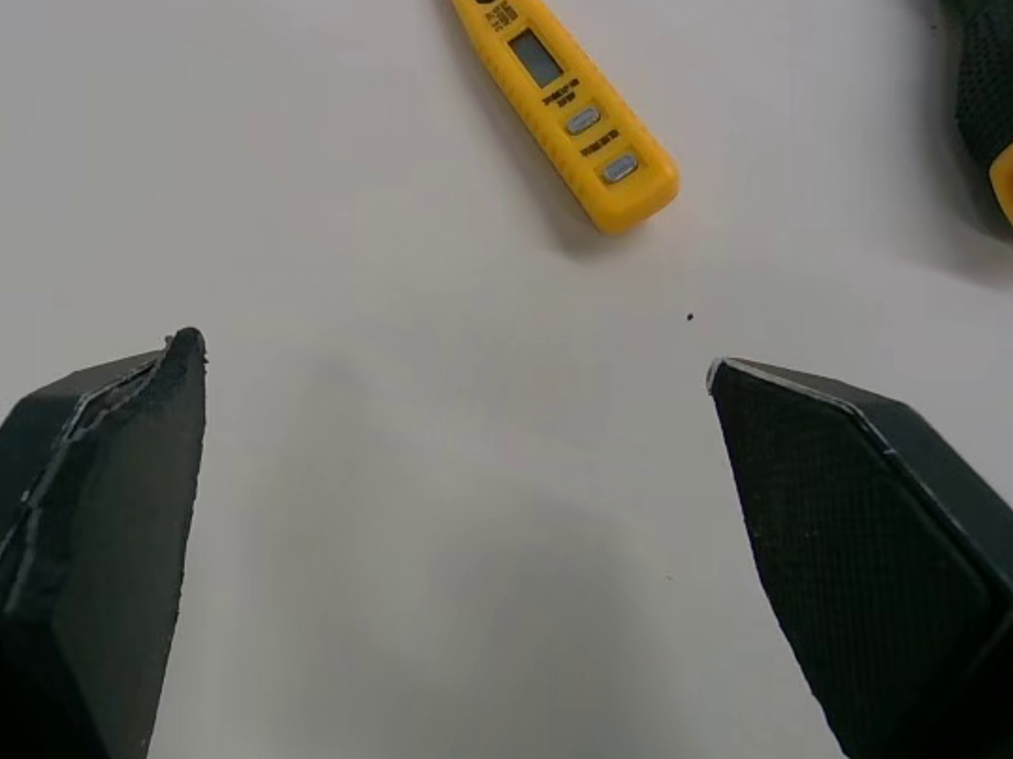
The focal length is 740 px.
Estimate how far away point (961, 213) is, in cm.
14.2
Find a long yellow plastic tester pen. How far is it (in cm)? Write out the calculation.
Location: (614, 166)
Opposite edges: (513, 102), (582, 53)
Span in the image = sqrt((582 - 513)**2 + (102 - 53)**2) = 85 px
Actual span ~ 1.8 cm
Depth = focal length * actual span / span in the image = 740 * 1.8 / 85 = 15.7 cm
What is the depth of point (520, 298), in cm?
14.5
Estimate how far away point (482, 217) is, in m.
0.16
